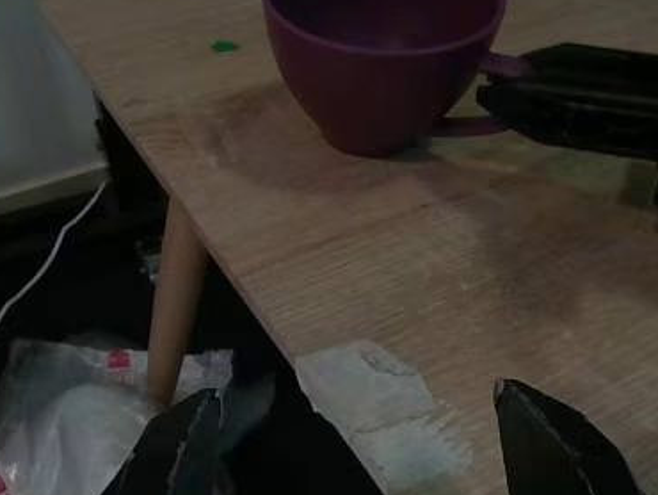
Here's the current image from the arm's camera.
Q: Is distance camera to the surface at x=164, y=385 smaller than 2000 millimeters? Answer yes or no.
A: Yes
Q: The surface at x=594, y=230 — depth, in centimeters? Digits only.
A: 32.0
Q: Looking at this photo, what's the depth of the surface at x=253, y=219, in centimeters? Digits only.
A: 31.3
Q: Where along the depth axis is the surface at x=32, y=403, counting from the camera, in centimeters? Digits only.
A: 89.0
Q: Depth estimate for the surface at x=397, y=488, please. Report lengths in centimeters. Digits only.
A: 22.3
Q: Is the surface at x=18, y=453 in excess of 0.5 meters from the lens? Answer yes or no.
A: Yes
